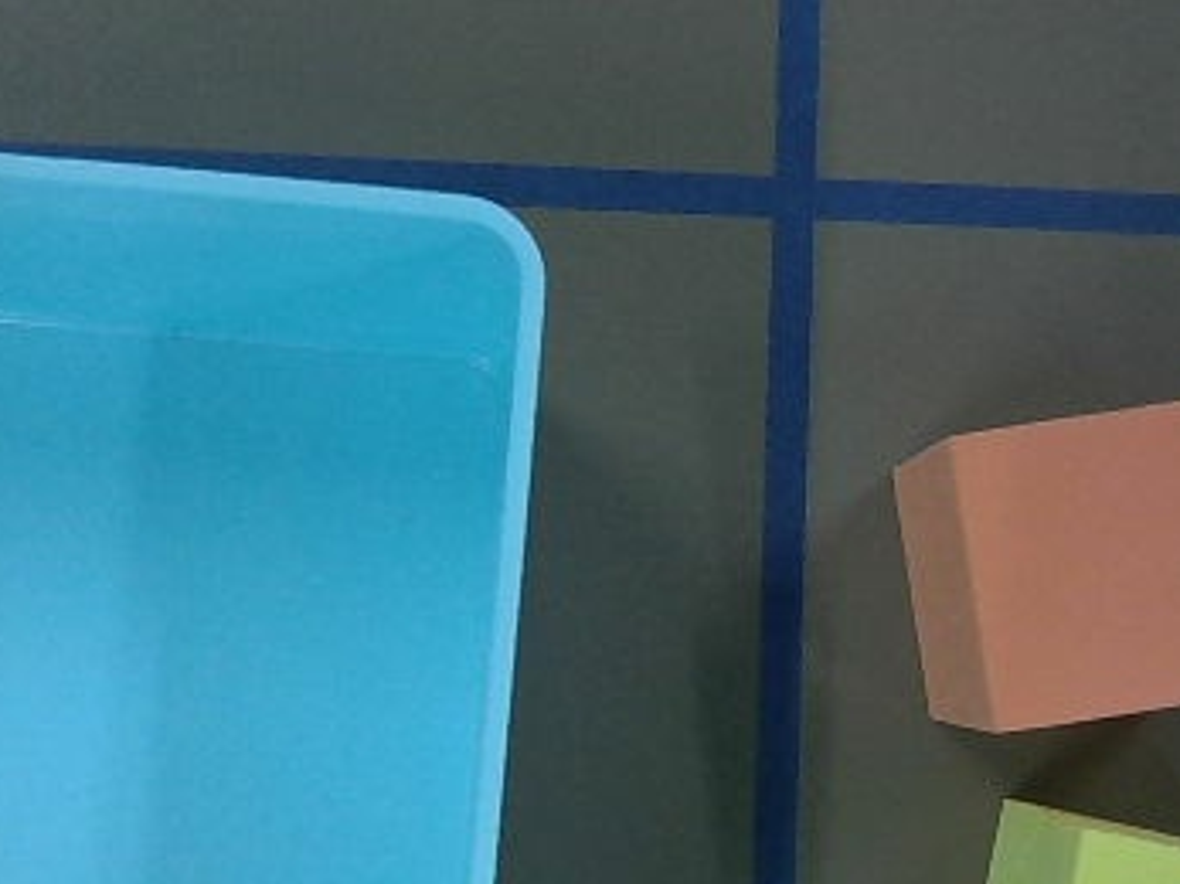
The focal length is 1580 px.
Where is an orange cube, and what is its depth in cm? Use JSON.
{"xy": [1093, 559], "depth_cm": 31.9}
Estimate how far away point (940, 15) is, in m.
0.381
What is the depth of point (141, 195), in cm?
27.6
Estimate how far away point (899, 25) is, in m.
0.381
